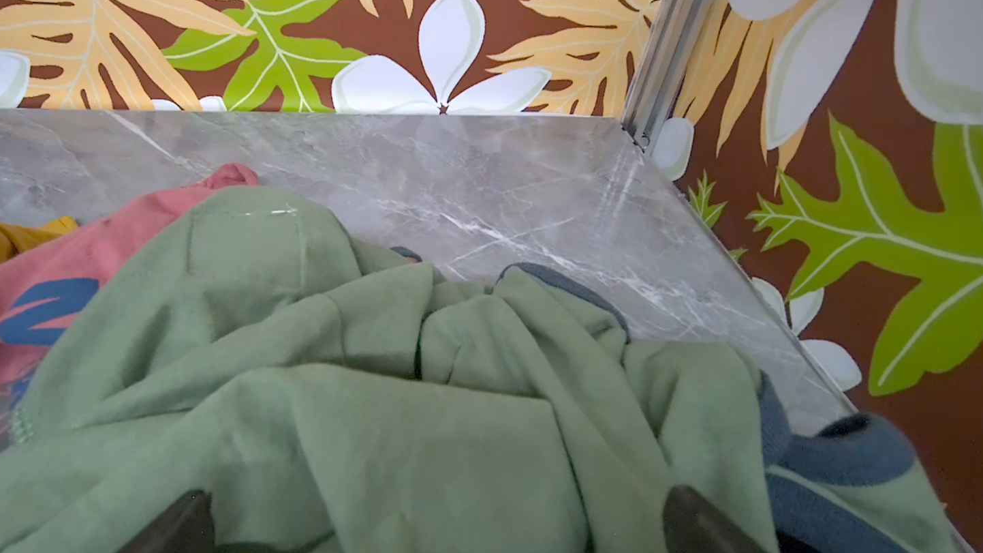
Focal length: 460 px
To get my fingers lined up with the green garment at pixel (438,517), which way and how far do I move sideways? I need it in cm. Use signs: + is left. -0.2
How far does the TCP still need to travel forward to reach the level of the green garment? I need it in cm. 0.9
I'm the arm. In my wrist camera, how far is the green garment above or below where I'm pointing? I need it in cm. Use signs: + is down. +1.3
